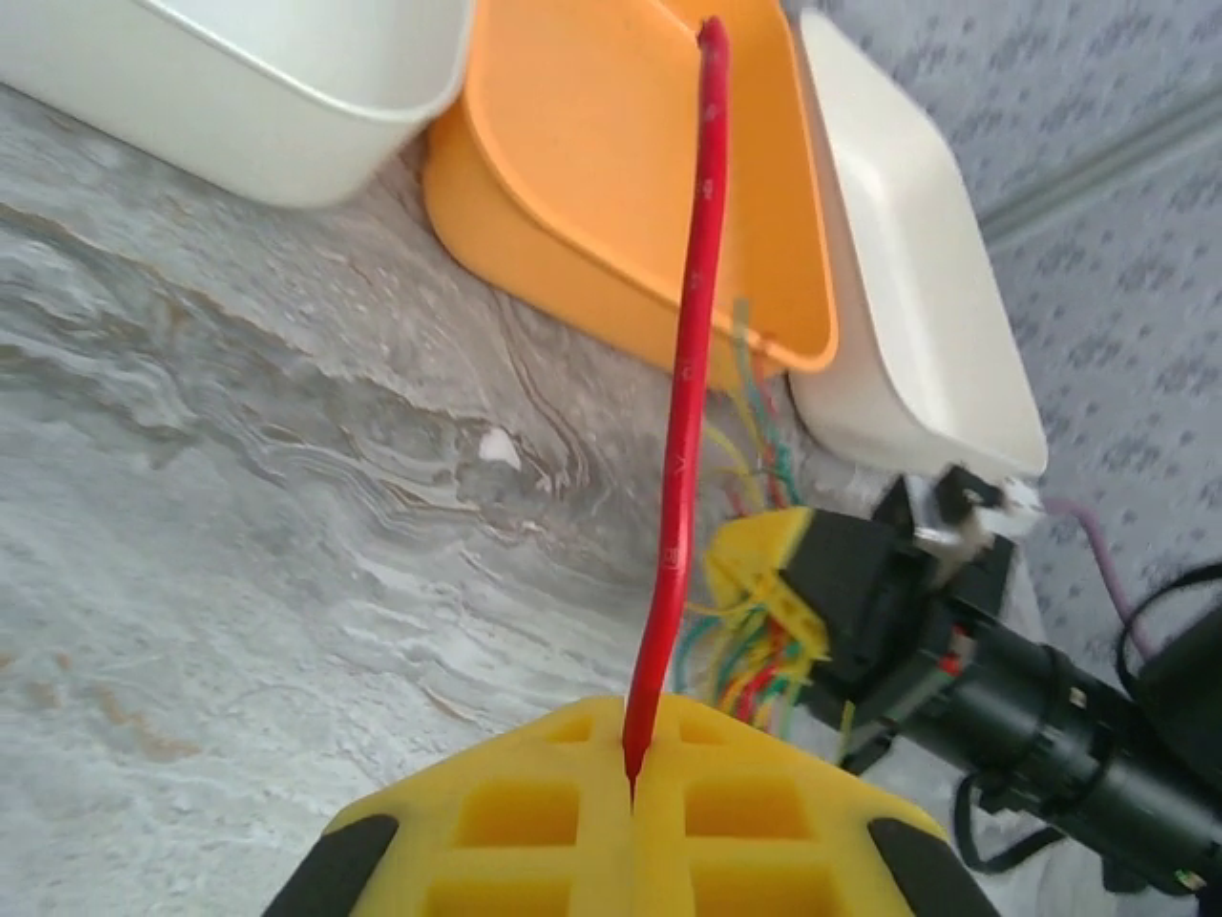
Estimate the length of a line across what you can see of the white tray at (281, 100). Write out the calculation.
True size ≈ 13.0 cm
Opposite edges: (44, 103), (449, 103)
Size in pixels = 449 − 44 = 405 px
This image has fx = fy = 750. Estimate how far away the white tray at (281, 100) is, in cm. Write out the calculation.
Distance from the camera = focal length × true size ÷ size in pixels = 750 × 13.0 ÷ 405 = 24.1 cm
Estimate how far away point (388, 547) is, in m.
0.282
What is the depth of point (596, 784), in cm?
6.9
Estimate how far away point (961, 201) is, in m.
0.695
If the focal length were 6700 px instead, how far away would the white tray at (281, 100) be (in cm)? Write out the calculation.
Distance from the camera = focal length × true size ÷ size in pixels = 6700 × 13.0 ÷ 405 = 215.1 cm
